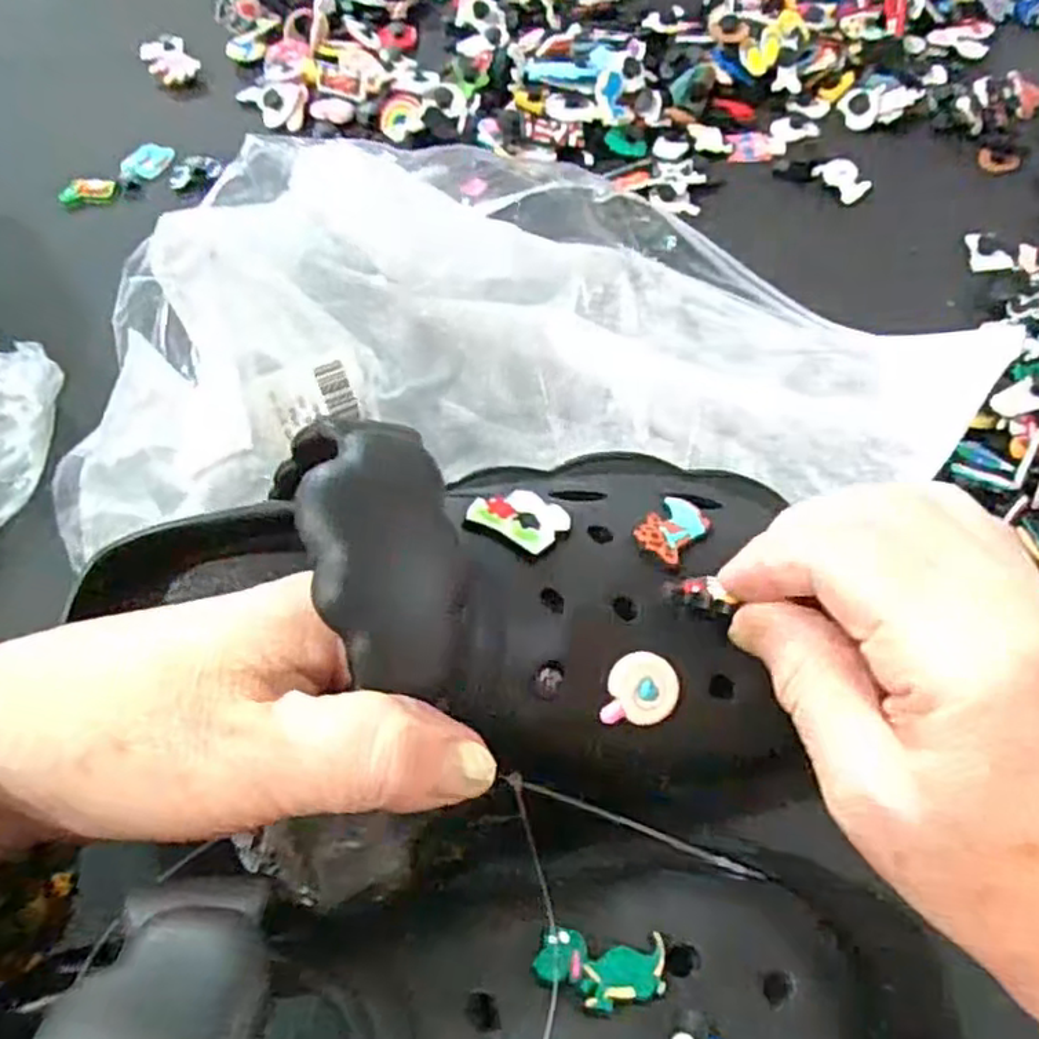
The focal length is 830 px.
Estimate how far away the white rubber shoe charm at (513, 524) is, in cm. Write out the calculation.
Opposite edges: (473, 500), (555, 543)
Physical span: about 2.6 cm
Span in pixels = sqrt((555 - 473)^2 + (543 - 500)^2) = 93 px
Distance from the camera = focal length * physical span / span in pixels = 830 * 2.6 / 93 = 23.2 cm
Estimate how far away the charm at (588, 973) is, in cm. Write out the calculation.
Opposite edges: (531, 968), (665, 974)
Physical span: about 3.0 cm
Span in pixels = sqrt((665 - 531)^2 + (974 - 968)^2) = 134 px
Distance from the camera = focal length * physical span / span in pixels = 830 * 3.0 / 134 = 18.6 cm
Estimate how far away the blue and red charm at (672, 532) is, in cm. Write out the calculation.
Opposite edges: (693, 503), (648, 552)
Physical span: about 2.0 cm
Span in pixels = sqrt((693 - 648)^2 + (552 - 503)^2) = 67 px
Distance from the camera = focal length * physical span / span in pixels = 830 * 2.0 / 67 = 24.8 cm
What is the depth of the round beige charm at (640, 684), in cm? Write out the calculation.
Opposite edges: (607, 688), (680, 688)
Physical span: about 2.0 cm
Span in pixels = 680 - 607 = 73 px
Distance from the camera = focal length * physical span / span in pixels = 830 * 2.0 / 73 = 22.7 cm
